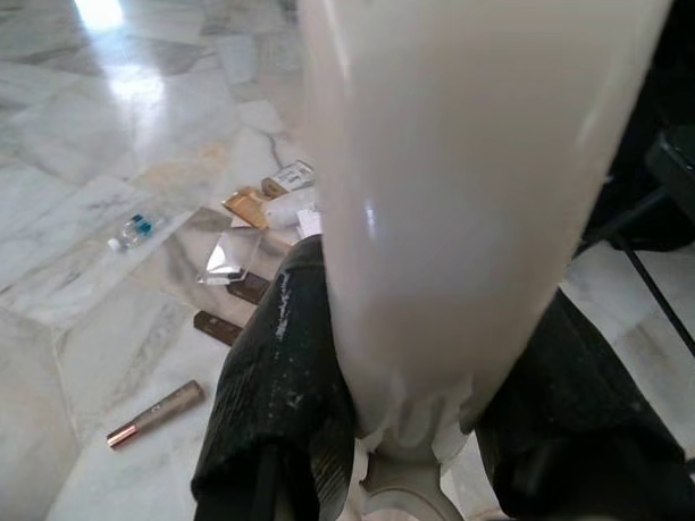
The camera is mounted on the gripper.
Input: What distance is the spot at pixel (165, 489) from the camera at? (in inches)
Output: ~28.5 in
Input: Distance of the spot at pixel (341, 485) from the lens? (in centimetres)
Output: ~6.4 cm
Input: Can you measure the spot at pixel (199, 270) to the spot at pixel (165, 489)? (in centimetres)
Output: ~43.5 cm
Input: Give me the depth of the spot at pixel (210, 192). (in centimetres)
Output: ~115.1 cm
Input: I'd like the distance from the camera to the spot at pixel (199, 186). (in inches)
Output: ~45.8 in
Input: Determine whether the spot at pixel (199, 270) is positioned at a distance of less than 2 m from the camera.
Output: yep
